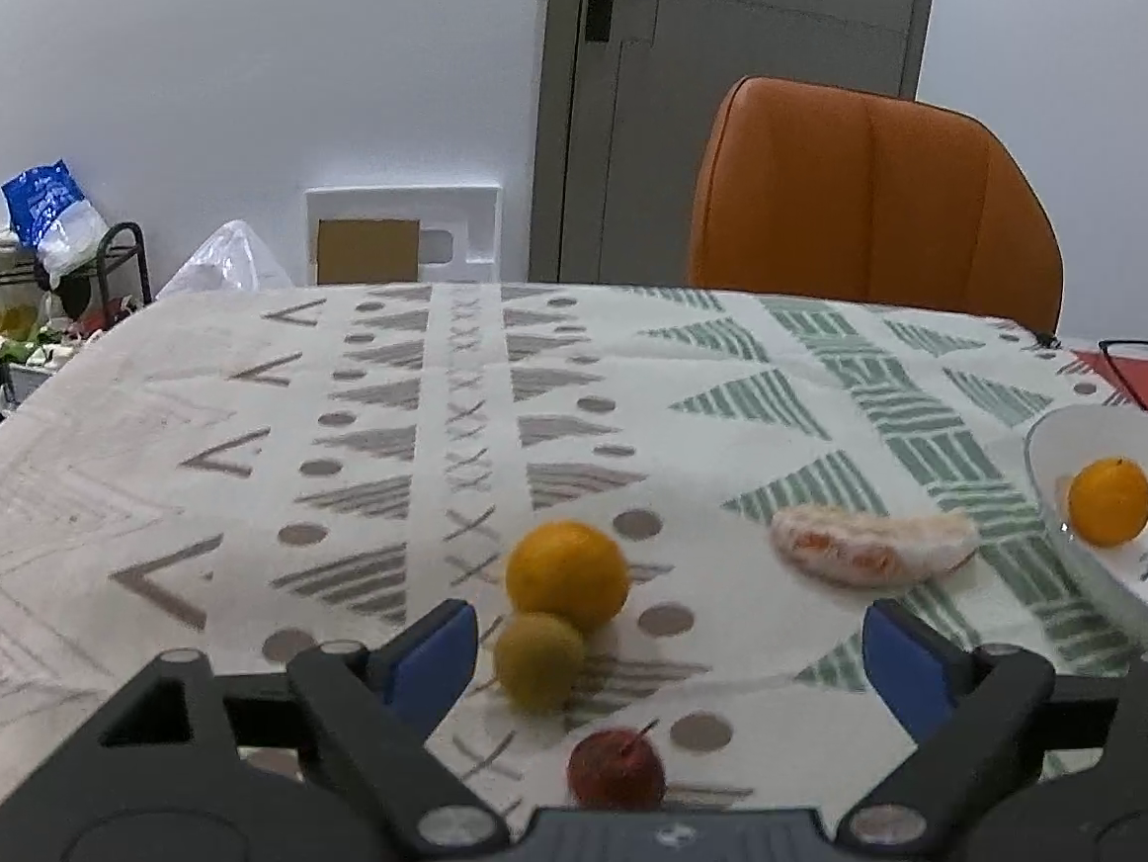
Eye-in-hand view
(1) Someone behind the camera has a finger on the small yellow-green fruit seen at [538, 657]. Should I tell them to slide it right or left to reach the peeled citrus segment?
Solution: right
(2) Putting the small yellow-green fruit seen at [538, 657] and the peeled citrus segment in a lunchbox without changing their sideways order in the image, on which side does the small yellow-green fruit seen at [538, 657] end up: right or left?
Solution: left
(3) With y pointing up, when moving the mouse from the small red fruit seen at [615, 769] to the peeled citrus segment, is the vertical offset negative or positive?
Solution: positive
